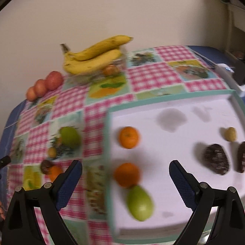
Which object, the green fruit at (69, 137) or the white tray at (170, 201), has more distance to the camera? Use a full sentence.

Checking the green fruit at (69, 137) against the white tray at (170, 201), the farther from the camera turns out to be the green fruit.

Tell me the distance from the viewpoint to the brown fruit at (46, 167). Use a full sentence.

The distance between the lens and the brown fruit at (46, 167) is 193mm.

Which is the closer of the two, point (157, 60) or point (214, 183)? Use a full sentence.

Comparing how far point (157, 60) and point (214, 183) are from the camera, the nearer is point (214, 183).

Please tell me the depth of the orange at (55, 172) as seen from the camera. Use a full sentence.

Relative to the camera, the orange at (55, 172) sits at a depth of 179mm.

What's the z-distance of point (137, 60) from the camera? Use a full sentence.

From the look of it, point (137, 60) is 343mm from the camera.

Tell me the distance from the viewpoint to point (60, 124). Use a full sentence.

The range from the camera to point (60, 124) is 275mm.

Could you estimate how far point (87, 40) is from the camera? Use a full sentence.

The z-distance from the camera to point (87, 40) is 336mm.

